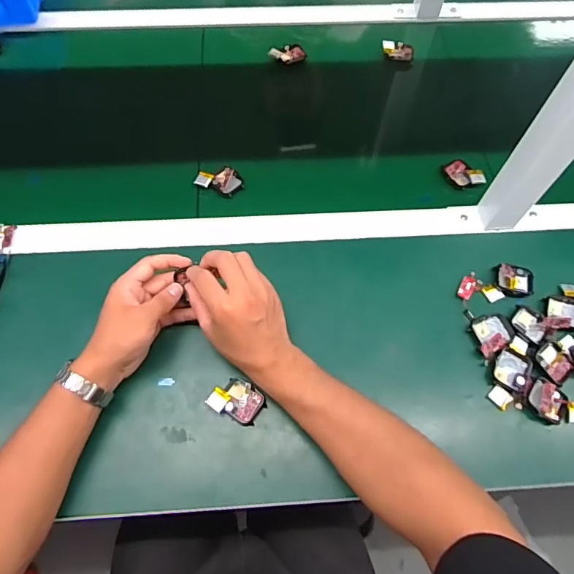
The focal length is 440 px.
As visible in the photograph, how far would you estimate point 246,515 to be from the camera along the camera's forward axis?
70.1cm

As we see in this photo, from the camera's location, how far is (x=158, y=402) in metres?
0.464

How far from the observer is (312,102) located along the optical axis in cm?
109.2

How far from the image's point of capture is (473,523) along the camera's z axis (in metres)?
0.342

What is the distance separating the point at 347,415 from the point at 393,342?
0.133 meters

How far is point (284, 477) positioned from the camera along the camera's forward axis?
437mm

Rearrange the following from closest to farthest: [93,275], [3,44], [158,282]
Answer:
[158,282], [93,275], [3,44]

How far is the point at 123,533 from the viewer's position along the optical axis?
0.605 meters

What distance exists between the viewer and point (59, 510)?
40.8 cm

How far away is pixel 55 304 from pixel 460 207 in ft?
1.701

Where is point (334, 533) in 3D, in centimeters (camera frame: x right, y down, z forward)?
(6.6, 34.7, 61.8)

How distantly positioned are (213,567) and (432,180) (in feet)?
1.919

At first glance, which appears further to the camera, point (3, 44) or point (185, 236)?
point (3, 44)

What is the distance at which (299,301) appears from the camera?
517 mm

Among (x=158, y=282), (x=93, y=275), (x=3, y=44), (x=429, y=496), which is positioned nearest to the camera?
(x=429, y=496)

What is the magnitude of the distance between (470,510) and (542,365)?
0.674 ft

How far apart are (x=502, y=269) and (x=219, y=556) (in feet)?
1.663

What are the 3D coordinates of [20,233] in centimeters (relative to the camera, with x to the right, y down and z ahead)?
(-33.3, -6.7, 54.8)

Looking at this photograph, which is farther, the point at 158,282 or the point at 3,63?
the point at 3,63

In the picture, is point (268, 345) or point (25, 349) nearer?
point (268, 345)

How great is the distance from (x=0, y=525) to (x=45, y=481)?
0.140 ft

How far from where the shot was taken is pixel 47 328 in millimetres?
506

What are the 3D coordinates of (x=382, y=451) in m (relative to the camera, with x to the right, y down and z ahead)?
(0.084, 0.145, 0.386)
